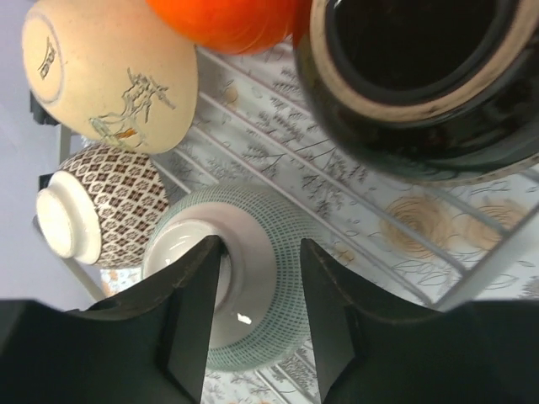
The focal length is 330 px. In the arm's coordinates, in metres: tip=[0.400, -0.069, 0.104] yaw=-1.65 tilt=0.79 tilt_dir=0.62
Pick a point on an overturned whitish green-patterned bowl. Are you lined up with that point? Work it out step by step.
Overturned whitish green-patterned bowl: pixel (262, 286)
Where the gripper would land if lowered straight down: (259, 244)
Error right in the picture: about 0.007 m
Error up in the picture: about -0.014 m
Picture right, in the arm's axes = (cos(yaw), sin(yaw)) = (cos(-1.65), sin(-1.65)) = (-0.079, -0.997)
Picture up, in the arm's axes = (-sin(yaw), cos(yaw)) = (0.997, -0.079)
Move = error right * picture right + error up * picture up = 0.007 * (-0.079, -0.997) + (-0.014) * (0.997, -0.079) = (-0.015, -0.006) m
Target = tip + move = (0.400, -0.069) + (-0.015, -0.006) = (0.385, -0.075) m
Distance to move = sqrt((-0.015)^2 + (-0.006)^2) = 0.016 m
Lined up (within 0.02 m)? 0.016 < 0.02, so yes
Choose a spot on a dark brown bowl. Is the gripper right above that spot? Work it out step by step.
Dark brown bowl: pixel (413, 77)
Where the gripper would land if lowered straight down: (259, 244)
Error right in the picture: about 0.060 m
Error up in the picture: about 0.068 m
Picture right, in the arm's axes = (cos(yaw), sin(yaw)) = (cos(-1.65), sin(-1.65)) = (-0.079, -0.997)
Picture up, in the arm's axes = (-sin(yaw), cos(yaw)) = (0.997, -0.079)
Move = error right * picture right + error up * picture up = 0.060 * (-0.079, -0.997) + 0.068 * (0.997, -0.079) = (0.063, -0.065) m
Target = tip + move = (0.400, -0.069) + (0.063, -0.065) = (0.463, -0.134) m
Distance to move = sqrt(0.063^2 + (-0.065)^2) = 0.091 m
Lined up (within 0.02 m)? 0.091 >= 0.02, so no
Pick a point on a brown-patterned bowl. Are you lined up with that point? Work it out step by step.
Brown-patterned bowl: pixel (101, 202)
Where the gripper would land if lowered straight down: (259, 244)
Error right in the picture: about -0.138 m
Error up in the picture: about -0.006 m, ignoring height (the point only appears above the landing spot because of the viewpoint)
Picture right, in the arm's axes = (cos(yaw), sin(yaw)) = (cos(-1.65), sin(-1.65)) = (-0.079, -0.997)
Picture up, in the arm's axes = (-sin(yaw), cos(yaw)) = (0.997, -0.079)
Move = error right * picture right + error up * picture up = -0.138 * (-0.079, -0.997) + (-0.006) * (0.997, -0.079) = (0.005, 0.138) m
Target = tip + move = (0.400, -0.069) + (0.005, 0.138) = (0.405, 0.069) m
Distance to move = sqrt(0.005^2 + 0.138^2) = 0.138 m
Lined up (within 0.02 m)? 0.138 >= 0.02, so no
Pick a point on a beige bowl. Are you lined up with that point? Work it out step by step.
Beige bowl: pixel (109, 71)
Where the gripper would land if lowered straight down: (259, 244)
Error right in the picture: about -0.094 m
Error up in the picture: about 0.077 m
Picture right, in the arm's axes = (cos(yaw), sin(yaw)) = (cos(-1.65), sin(-1.65)) = (-0.079, -0.997)
Picture up, in the arm's axes = (-sin(yaw), cos(yaw)) = (0.997, -0.079)
Move = error right * picture right + error up * picture up = -0.094 * (-0.079, -0.997) + 0.077 * (0.997, -0.079) = (0.084, 0.088) m
Target = tip + move = (0.400, -0.069) + (0.084, 0.088) = (0.484, 0.019) m
Distance to move = sqrt(0.084^2 + 0.088^2) = 0.122 m
Lined up (within 0.02 m)? 0.122 >= 0.02, so no
